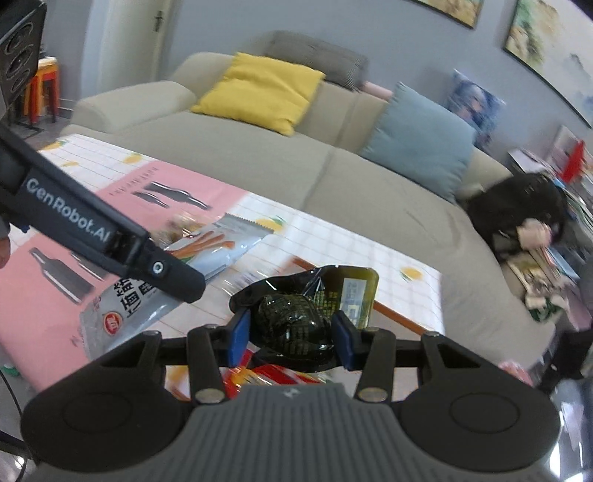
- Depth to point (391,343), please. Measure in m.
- It's 0.085 metres away.
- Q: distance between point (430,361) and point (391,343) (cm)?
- It comes to 1.7 centimetres.
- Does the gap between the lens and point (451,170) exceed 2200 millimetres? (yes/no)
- No
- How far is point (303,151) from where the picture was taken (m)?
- 0.946 metres or so.
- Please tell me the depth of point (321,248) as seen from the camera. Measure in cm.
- Roughly 56.3 centimetres from the viewpoint.
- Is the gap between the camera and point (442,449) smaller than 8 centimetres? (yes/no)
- Yes
